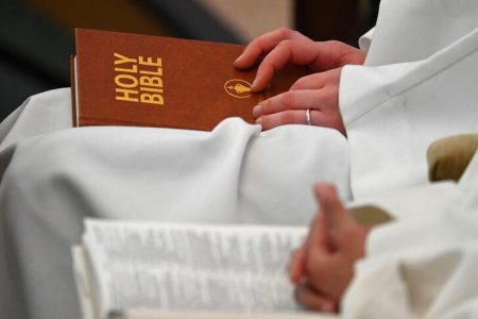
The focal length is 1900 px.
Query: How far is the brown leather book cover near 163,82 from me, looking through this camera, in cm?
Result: 165.7 cm
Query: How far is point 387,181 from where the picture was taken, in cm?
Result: 155.2 cm
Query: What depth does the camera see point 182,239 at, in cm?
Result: 134.3 cm
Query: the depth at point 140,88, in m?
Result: 1.642 m
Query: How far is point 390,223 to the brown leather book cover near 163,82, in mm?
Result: 395 mm
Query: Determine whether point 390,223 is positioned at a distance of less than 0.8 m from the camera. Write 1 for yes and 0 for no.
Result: 0
